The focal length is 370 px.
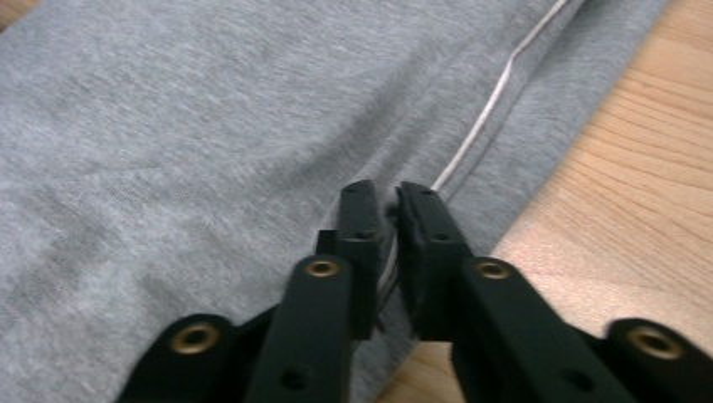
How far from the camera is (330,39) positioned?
0.13 meters

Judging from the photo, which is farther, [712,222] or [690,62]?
[690,62]

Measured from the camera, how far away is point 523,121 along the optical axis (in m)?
0.11

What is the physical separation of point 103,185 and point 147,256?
3.0 centimetres

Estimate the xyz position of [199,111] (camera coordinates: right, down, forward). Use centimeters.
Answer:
(-5.3, -3.0, 12.3)

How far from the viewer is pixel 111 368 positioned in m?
0.09

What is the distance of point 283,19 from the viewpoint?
14.2 centimetres

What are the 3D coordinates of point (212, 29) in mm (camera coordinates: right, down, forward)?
(-56, -68, 143)

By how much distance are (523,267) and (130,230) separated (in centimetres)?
11.2

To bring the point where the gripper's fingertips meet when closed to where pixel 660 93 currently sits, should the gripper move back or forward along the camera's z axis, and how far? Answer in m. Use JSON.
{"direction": "forward", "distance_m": 0.019}

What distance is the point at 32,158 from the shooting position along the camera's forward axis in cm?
11.7

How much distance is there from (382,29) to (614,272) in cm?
11.1

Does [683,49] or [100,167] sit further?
[683,49]

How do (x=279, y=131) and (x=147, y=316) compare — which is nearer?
(x=147, y=316)

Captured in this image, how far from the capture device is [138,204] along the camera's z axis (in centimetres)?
10.2

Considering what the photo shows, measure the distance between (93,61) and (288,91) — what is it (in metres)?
0.09

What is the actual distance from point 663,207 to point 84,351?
16.7 cm

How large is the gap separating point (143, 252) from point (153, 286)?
0.40 inches

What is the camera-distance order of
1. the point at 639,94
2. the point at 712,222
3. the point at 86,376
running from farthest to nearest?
the point at 639,94 → the point at 712,222 → the point at 86,376

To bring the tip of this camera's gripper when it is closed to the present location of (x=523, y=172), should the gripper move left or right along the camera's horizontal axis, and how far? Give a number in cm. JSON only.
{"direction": "right", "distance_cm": 3.7}

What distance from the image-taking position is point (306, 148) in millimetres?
106

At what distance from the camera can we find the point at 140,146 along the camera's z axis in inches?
4.56

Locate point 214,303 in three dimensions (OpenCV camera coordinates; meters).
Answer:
(-0.035, 0.025, 0.089)

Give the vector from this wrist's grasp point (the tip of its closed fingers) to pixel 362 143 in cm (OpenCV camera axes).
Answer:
(-0.7, -2.4, -0.4)

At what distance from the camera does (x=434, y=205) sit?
87 millimetres

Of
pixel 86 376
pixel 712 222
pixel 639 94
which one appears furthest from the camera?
pixel 639 94

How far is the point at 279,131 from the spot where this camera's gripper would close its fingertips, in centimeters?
4.3
